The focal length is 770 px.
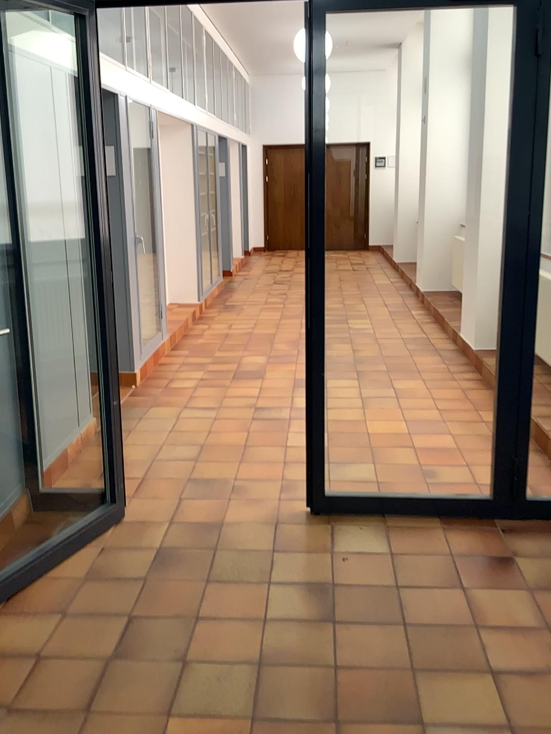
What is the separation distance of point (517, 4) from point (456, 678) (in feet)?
8.33

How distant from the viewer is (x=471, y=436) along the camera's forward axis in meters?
4.67

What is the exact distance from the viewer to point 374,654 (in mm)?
2622

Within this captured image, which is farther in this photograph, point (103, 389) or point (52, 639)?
point (103, 389)

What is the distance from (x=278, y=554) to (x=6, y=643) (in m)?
1.13

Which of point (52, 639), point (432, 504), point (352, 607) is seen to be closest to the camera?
point (52, 639)

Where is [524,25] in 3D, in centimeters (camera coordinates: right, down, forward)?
(101, -138, 306)

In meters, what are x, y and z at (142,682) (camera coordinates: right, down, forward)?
(-0.43, 1.00, 2.48)

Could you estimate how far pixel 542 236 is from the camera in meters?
3.24

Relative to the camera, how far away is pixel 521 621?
2799mm

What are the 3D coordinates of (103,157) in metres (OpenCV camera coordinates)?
(-0.75, -0.91, 3.29)

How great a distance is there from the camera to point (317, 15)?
3058 mm

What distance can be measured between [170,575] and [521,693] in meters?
1.37

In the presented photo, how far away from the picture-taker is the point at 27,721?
231 cm

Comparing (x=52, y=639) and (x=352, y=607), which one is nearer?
(x=52, y=639)

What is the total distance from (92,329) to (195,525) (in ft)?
3.33

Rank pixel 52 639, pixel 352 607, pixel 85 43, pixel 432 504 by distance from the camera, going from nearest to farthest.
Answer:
1. pixel 52 639
2. pixel 352 607
3. pixel 85 43
4. pixel 432 504

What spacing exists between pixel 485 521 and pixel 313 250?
4.74 ft

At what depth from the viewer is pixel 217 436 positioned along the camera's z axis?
15.5ft

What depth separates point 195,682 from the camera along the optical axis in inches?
97.6

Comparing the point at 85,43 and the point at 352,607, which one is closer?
the point at 352,607

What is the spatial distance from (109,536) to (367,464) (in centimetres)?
151

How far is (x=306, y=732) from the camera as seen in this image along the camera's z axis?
2256 mm
